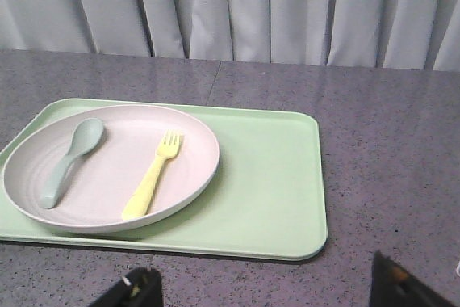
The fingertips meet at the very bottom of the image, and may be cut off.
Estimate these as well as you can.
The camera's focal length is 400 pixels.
Query: How far away from the fingertips is the fork at (x=167, y=149)? [millimetres]
Result: Approx. 403 millimeters
Query: So if I just push forward from here, do I pass within 50 millimeters of the tray at (x=261, y=208)? (Y/N)
Result: N
Query: If I wanted my jaws lined up with the plate at (x=102, y=179), how far would I slide sideways? [millimetres]
Result: Left 178 millimeters
